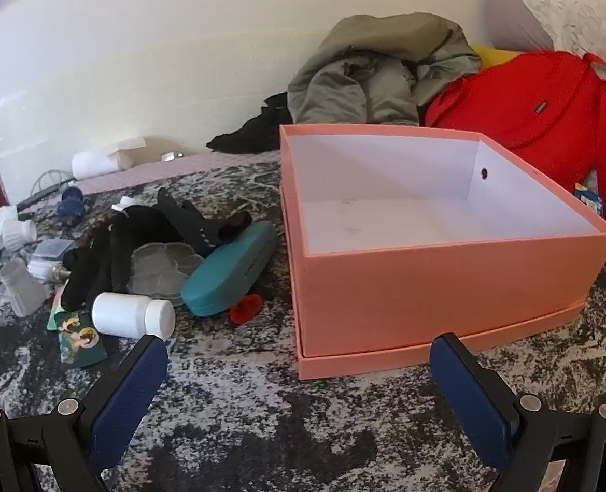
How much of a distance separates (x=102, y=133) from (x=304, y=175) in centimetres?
66.5

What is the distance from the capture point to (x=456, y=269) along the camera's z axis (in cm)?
20.2

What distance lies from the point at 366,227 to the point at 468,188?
23.3cm

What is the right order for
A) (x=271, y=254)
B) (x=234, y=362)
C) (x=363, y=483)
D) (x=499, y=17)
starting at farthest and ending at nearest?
(x=499, y=17)
(x=271, y=254)
(x=234, y=362)
(x=363, y=483)

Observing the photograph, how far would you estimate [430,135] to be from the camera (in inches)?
17.78

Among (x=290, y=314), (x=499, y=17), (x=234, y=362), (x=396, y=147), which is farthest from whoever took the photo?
(x=499, y=17)

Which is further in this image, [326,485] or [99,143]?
[99,143]

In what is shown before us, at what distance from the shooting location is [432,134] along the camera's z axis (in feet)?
1.48

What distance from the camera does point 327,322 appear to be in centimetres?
21.5

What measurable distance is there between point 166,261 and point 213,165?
374mm

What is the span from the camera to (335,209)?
0.49 m

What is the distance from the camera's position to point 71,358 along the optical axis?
0.794 feet

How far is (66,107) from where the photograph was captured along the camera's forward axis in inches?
26.08

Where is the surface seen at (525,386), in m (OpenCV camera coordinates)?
(0.214, 0.134, 0.228)

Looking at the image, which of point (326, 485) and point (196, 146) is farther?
point (196, 146)

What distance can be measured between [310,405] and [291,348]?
6.1 cm

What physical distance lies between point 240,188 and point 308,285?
1.322 feet

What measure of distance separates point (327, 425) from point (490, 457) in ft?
0.59

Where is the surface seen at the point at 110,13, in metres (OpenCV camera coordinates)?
(-0.506, -0.619, 0.556)

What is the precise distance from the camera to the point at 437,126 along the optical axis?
553 mm

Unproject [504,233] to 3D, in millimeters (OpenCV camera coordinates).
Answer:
(312, -19, 423)

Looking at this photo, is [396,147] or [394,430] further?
[396,147]

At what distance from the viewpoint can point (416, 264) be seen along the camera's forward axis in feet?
0.64
